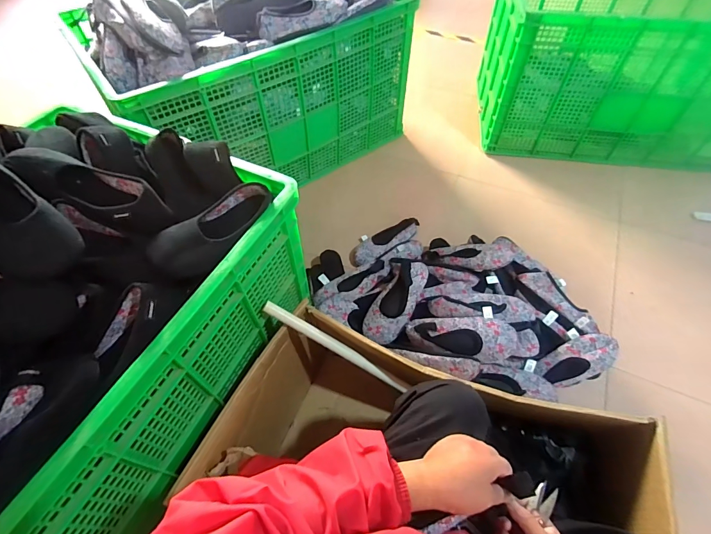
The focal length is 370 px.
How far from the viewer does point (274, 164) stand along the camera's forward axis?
50.81 inches

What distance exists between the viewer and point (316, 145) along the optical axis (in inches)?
54.07

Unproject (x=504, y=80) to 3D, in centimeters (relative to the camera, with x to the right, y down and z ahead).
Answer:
(54.9, -68.7, 138.2)

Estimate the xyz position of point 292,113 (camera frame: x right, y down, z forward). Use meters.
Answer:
(-0.203, -0.497, 1.213)

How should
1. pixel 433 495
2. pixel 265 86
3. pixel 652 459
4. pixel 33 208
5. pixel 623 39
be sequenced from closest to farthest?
pixel 433 495
pixel 33 208
pixel 652 459
pixel 265 86
pixel 623 39

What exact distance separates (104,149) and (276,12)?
684 mm

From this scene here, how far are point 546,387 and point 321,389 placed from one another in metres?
0.555

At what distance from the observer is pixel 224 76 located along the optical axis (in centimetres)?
100.7

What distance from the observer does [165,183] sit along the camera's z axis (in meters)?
0.700

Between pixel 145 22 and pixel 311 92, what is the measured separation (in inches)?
18.62

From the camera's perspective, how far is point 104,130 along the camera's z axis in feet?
2.257

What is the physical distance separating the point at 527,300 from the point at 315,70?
0.928 metres

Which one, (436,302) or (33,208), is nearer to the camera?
(33,208)

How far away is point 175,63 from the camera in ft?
3.226

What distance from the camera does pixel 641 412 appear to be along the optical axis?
1.009 meters

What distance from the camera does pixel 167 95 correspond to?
0.960m

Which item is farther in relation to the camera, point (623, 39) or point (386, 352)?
point (623, 39)

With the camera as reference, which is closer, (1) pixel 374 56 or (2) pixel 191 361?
(2) pixel 191 361

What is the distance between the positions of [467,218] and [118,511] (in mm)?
1260

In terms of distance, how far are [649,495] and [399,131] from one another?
1.402m

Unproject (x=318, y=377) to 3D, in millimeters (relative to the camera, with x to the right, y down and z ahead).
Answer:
(-99, 295, 1003)

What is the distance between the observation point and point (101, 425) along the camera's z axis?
1.561 feet

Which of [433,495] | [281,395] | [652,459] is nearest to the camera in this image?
[433,495]
